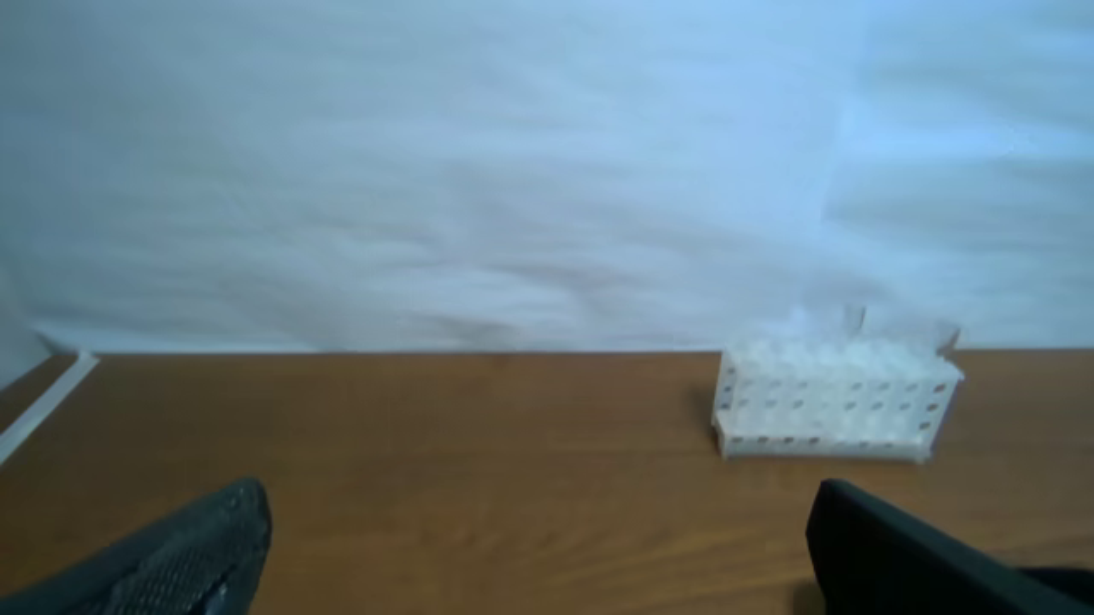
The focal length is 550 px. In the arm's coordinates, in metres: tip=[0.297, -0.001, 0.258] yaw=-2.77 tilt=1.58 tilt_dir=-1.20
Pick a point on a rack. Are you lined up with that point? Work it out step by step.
Rack: pixel (835, 397)
Where the gripper would land if lowered straight down: below the image
Error right in the image: about 0.240 m
Error up in the image: about 0.314 m
Image right, in the arm's axes = (cos(yaw), sin(yaw)) = (cos(-2.77), sin(-2.77)) = (-0.932, -0.363)
Image up, in the arm's axes = (-sin(yaw), cos(yaw)) = (0.363, -0.932)
Move = error right * image right + error up * image up = 0.240 * (-0.932, -0.363) + 0.314 * (0.363, -0.932) = (-0.110, -0.380) m
Goal = tip + move = (0.297, -0.001) + (-0.110, -0.380) = (0.187, -0.381) m
Distance to move = sqrt((-0.110)^2 + (-0.380)^2) = 0.396 m
Lined up (within 0.02 m)? 0.396 >= 0.02, so no
